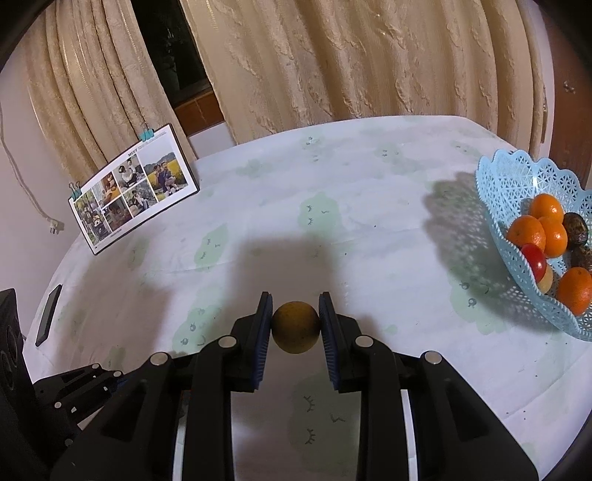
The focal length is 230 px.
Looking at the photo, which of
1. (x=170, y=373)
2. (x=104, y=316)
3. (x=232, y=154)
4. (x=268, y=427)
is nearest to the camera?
(x=170, y=373)

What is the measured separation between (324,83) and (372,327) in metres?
0.673

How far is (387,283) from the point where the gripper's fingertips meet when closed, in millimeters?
73

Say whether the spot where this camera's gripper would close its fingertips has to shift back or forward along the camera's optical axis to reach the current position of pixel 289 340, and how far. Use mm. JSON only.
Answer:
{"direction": "back", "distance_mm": 22}

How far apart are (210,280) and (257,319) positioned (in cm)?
13.0

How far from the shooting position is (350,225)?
212 millimetres

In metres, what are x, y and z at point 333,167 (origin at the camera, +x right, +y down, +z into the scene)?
(0.056, -0.105, 0.302)

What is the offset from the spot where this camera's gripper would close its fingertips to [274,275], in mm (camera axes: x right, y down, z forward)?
(-18, -9, 65)

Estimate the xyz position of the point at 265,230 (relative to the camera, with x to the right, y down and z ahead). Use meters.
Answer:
(-0.030, -0.013, 0.241)

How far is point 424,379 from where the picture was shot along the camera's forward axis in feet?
0.187

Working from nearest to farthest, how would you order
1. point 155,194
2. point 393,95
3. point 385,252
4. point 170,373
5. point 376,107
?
point 170,373 < point 385,252 < point 155,194 < point 393,95 < point 376,107

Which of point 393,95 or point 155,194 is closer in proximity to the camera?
point 155,194

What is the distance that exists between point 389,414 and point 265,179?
1.063 ft

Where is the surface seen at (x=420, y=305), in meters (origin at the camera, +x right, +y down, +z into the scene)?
(0.087, 0.043, 0.135)

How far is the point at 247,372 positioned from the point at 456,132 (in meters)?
0.468

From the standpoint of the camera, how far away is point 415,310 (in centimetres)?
13.4

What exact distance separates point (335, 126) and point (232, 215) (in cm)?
26.4

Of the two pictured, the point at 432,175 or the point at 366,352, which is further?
the point at 432,175

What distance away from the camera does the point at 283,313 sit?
4.49 inches

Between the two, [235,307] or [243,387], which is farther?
[235,307]

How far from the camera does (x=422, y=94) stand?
0.534 m

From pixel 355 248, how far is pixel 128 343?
0.247 metres

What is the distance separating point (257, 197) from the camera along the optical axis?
29.8cm

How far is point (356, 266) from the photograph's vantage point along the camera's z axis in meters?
0.176

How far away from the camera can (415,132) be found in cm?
32.8

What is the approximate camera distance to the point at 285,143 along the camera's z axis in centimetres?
39.9

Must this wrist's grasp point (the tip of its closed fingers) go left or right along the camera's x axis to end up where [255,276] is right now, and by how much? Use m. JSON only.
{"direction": "left", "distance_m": 0.035}
